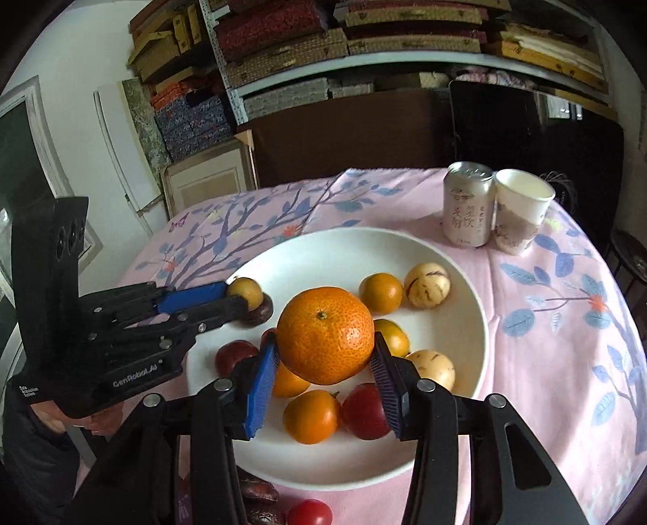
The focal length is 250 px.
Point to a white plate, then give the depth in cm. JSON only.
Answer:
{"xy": [477, 323], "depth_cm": 16.2}

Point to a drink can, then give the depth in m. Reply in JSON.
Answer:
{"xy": [469, 205], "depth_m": 0.229}

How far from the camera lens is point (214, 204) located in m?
0.545

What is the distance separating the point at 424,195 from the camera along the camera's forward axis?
1.200ft

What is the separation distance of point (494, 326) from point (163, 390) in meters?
0.338

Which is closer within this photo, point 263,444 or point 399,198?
point 263,444

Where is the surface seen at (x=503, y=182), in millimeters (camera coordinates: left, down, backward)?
(-200, -104, -213)

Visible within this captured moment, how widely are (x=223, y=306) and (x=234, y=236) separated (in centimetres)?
29.0

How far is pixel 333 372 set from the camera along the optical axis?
95mm

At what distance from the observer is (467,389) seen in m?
0.130

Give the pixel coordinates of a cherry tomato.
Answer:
[309, 513]

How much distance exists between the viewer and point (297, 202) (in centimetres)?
42.9

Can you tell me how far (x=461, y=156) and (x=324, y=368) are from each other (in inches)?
38.76

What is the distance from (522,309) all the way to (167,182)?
5.242 feet

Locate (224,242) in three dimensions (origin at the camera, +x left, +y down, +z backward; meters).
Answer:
(0.176, -0.057, -0.406)

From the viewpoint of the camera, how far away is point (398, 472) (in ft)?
0.335

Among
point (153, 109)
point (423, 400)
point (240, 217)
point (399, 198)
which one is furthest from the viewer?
point (153, 109)

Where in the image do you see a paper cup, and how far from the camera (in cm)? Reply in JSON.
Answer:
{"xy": [522, 213], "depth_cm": 19.5}

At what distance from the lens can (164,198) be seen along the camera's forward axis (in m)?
1.269

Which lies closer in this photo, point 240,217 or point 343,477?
point 343,477

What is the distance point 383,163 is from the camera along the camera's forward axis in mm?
943
